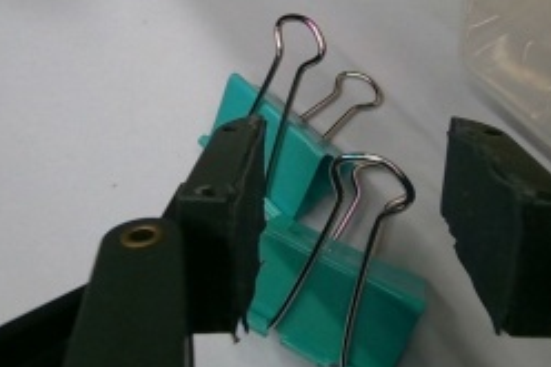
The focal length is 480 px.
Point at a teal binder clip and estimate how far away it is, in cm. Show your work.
Pixel: (338, 301)
Endpoints: (270, 223), (423, 299)
Apparent size = sqrt((423 - 270)^2 + (299 - 223)^2) = 171 px
Actual size: about 3.9 cm
Depth = focal length * actual size / apparent size = 480 * 3.9 / 171 = 10.9 cm
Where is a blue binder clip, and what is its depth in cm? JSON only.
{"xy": [301, 152], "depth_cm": 13.0}
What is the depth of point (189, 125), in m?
0.17
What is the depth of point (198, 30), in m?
0.19
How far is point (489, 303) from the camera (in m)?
0.08
